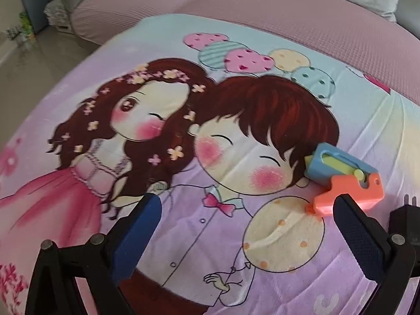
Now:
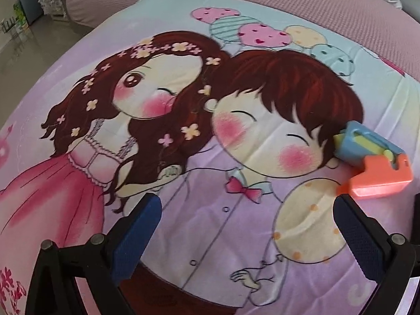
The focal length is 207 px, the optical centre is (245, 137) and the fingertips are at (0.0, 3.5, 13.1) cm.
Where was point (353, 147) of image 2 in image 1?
[322, 168]
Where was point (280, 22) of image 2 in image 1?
[266, 45]
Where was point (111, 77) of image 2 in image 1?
[110, 101]
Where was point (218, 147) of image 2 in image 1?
[198, 167]
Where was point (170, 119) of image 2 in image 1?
[159, 141]
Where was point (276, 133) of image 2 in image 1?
[250, 155]
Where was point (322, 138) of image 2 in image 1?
[293, 159]
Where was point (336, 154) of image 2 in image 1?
[306, 174]
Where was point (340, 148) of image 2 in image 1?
[308, 168]
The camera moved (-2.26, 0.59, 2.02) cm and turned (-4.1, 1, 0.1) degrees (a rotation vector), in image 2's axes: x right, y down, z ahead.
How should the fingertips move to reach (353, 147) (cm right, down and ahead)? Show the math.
In image 1: (322, 168)
Lens distortion: too large to triangulate
Depth by eye ≈ 13.9 cm
Right of the camera ≈ 8.0 cm
Down from the camera ≈ 0.8 cm
From the fingertips = (right, down, depth) - fingertips = (8.0, 0.8, 13.9) - (0.0, 3.5, 13.1) = (8.0, -2.7, 0.8) cm
Would closing now pinch that exact spot? no
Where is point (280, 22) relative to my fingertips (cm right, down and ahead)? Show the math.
In image 1: (266, 45)
Lens distortion: too large to triangulate
Depth by eye ≈ 25.1 cm
Right of the camera ≈ 4.7 cm
Down from the camera ≈ -15.8 cm
From the fingertips = (right, down, depth) - fingertips = (4.7, -15.8, 25.1) - (0.0, 3.5, 13.1) = (4.7, -19.3, 12.0) cm
Would closing now pinch that exact spot? no
